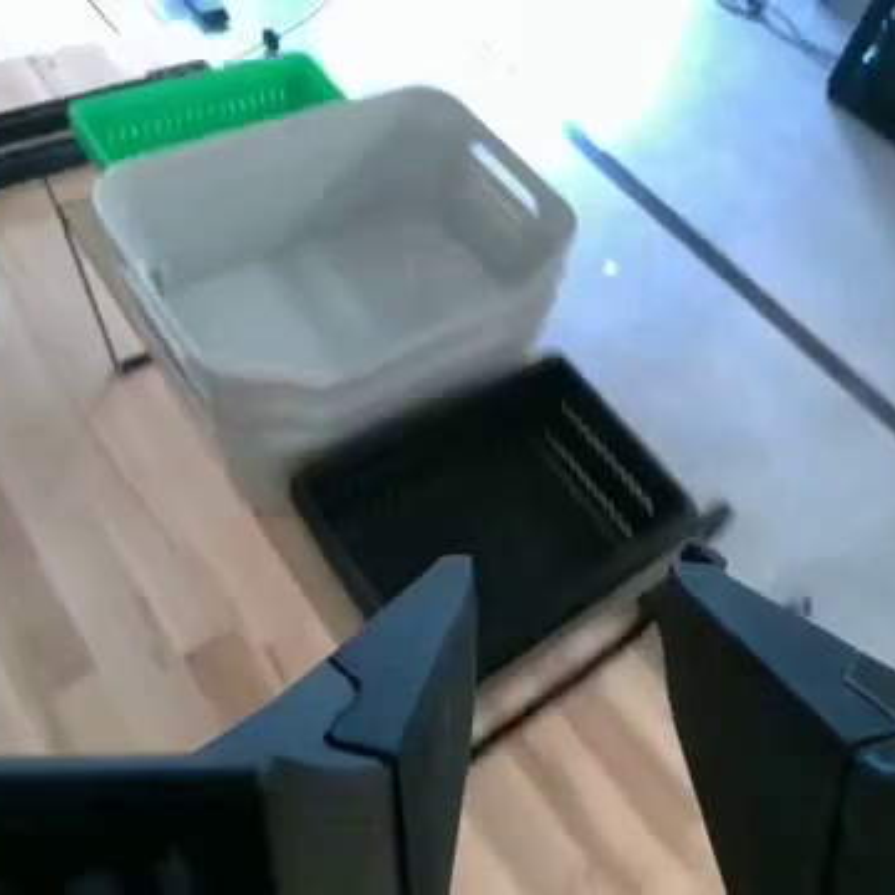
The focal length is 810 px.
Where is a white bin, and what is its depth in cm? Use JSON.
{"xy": [341, 237], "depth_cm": 46.9}
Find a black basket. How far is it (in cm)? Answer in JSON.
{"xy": [513, 481], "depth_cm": 43.5}
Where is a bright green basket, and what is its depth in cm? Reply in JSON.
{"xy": [142, 120], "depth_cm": 49.0}
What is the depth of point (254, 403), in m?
0.327
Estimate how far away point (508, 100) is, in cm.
234.3
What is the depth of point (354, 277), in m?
0.456
